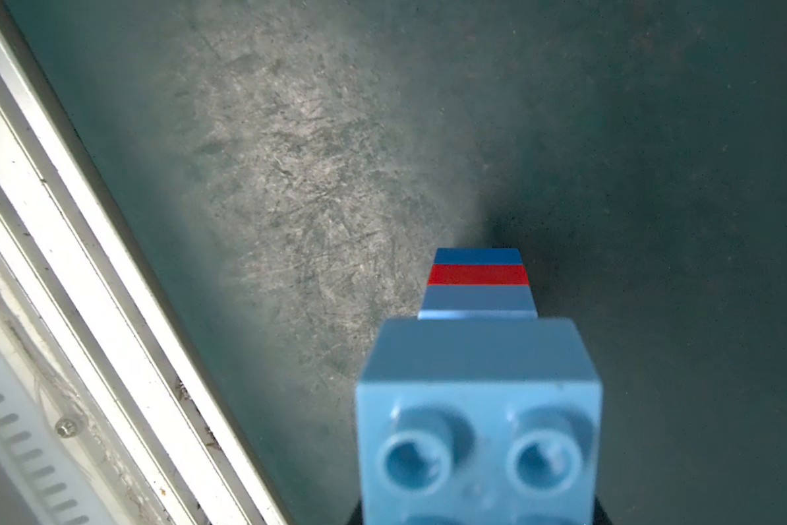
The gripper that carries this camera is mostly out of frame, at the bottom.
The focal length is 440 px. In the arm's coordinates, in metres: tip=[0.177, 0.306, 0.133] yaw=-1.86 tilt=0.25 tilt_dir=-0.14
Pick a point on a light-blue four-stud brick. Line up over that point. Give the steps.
Light-blue four-stud brick: pixel (478, 456)
Where the gripper would land: (462, 495)
Gap right in the image: about 0.003 m
Gap up in the image: about 0.032 m
Image right, in the arm's axes = (cos(yaw), sin(yaw)) = (cos(-1.86), sin(-1.86)) = (-0.285, -0.958)
Image up, in the arm's axes = (-sin(yaw), cos(yaw)) = (0.958, -0.285)
Move = gap right * image right + gap up * image up = 0.003 * (-0.285, -0.958) + 0.032 * (0.958, -0.285) = (0.030, -0.012) m
Target = tip + move = (0.177, 0.306) + (0.030, -0.012) = (0.207, 0.294) m
Length of the move = sqrt(0.030^2 + (-0.012)^2) = 0.032 m
Lined up to begin with (within 0.02 m)? 0.032 >= 0.02, so no
